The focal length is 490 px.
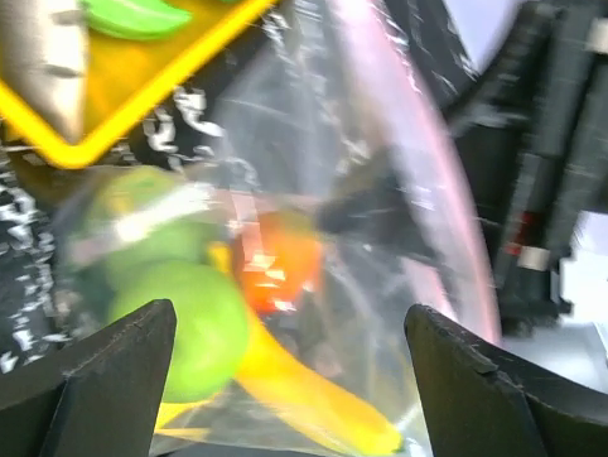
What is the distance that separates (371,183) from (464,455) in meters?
0.12

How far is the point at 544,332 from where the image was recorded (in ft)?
2.09

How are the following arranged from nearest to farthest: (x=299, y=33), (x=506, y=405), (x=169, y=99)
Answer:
(x=506, y=405) → (x=169, y=99) → (x=299, y=33)

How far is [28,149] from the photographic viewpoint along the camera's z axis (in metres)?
0.36

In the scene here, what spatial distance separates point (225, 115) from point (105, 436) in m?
0.38

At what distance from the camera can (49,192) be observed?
14.18 inches

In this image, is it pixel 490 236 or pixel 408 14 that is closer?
pixel 490 236

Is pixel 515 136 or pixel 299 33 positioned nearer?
pixel 515 136

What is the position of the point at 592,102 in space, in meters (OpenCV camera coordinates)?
(0.094, -0.041, 0.163)

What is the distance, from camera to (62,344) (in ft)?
1.13

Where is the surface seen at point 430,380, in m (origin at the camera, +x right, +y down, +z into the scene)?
(0.033, 0.040, 0.126)

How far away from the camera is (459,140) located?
0.19 metres

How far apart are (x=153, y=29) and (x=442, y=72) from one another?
1.228ft

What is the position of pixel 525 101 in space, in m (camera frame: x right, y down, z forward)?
(0.076, -0.044, 0.172)

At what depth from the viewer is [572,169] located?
0.563 ft

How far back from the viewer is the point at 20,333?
333 millimetres

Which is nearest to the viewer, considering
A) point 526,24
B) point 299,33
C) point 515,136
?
point 526,24

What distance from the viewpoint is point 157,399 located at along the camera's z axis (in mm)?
133

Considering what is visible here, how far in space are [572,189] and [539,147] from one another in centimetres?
2.3

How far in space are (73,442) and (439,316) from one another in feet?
0.30

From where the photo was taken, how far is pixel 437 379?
0.397ft

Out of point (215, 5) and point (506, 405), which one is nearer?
point (506, 405)

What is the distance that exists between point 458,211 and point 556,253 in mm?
40
